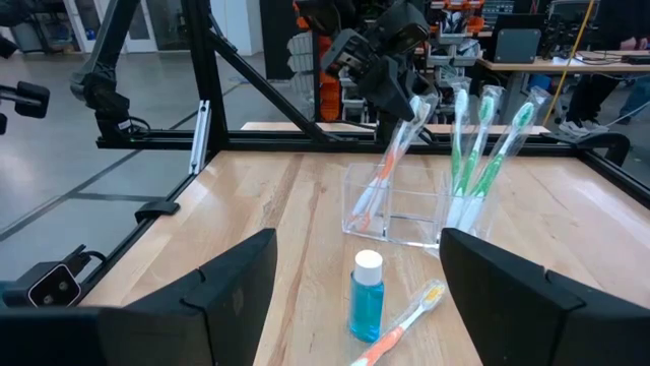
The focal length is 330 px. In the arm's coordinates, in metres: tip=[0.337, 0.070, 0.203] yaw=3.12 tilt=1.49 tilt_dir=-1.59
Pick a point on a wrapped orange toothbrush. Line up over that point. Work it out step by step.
Wrapped orange toothbrush: pixel (391, 162)
Where the gripper would land: below the picture
Gap right in the picture ~ 0.066 m
Gap up in the picture ~ 0.290 m
Picture right, in the arm's axes = (cos(yaw), sin(yaw)) = (cos(3.12), sin(3.12)) = (-1.000, 0.022)
Picture up, in the arm's axes = (-sin(yaw), cos(yaw)) = (-0.022, -1.000)
Move = gap right * picture right + gap up * picture up = 0.066 * (-1.000, 0.022) + 0.290 * (-0.022, -1.000) = (-0.072, -0.289) m
New position = tip + move = (0.337, 0.070) + (-0.072, -0.289) = (0.265, -0.219) m
Distance to move = sqrt((-0.072)**2 + (-0.289)**2) = 0.298 m
Lined up before moving (within 0.02 m)? 0.298 >= 0.02, so no
